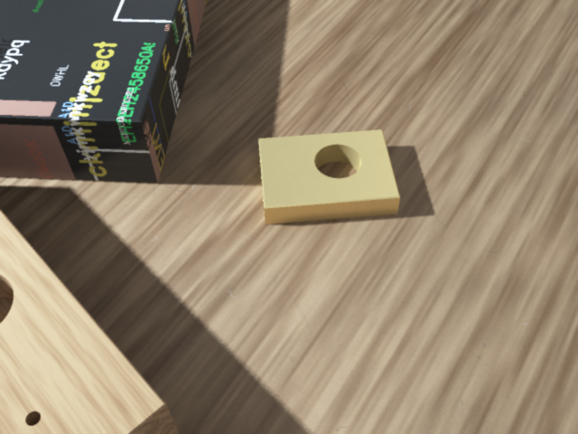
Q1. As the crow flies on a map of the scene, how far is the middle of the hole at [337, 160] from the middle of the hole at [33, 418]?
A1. 16.9 cm

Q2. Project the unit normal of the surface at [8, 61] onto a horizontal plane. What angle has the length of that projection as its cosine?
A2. 90 deg

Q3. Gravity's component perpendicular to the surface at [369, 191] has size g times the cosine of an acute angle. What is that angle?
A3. 0 deg

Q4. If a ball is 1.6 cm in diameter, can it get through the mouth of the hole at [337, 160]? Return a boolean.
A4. true

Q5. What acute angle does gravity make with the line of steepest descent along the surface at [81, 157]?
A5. 0 deg

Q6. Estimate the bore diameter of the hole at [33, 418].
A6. 0.4 cm

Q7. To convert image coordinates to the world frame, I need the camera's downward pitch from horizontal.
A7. 51 deg

